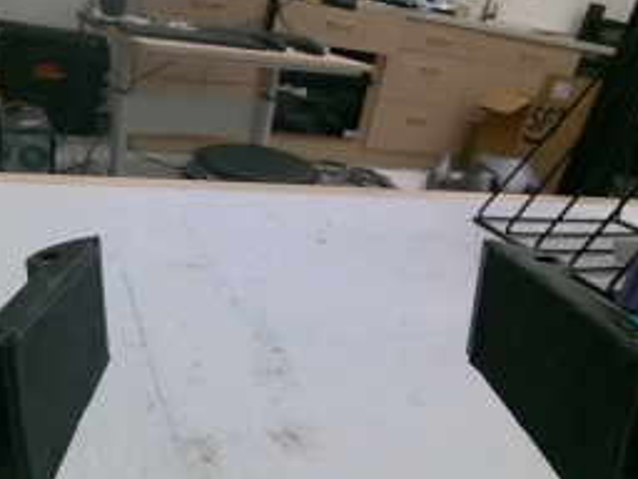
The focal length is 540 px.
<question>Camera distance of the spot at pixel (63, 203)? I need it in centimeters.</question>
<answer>It's about 35.0 cm away.</answer>
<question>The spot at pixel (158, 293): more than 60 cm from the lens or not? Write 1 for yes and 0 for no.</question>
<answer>0</answer>
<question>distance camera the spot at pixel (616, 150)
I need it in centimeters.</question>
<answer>It's about 146.9 cm away.</answer>
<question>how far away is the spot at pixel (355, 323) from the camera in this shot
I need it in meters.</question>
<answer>That's 0.295 m.</answer>
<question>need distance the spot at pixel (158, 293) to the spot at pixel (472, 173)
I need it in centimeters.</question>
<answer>About 254.5 cm, straight-line.</answer>
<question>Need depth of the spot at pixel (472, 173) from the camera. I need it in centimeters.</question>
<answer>About 267.4 cm.</answer>
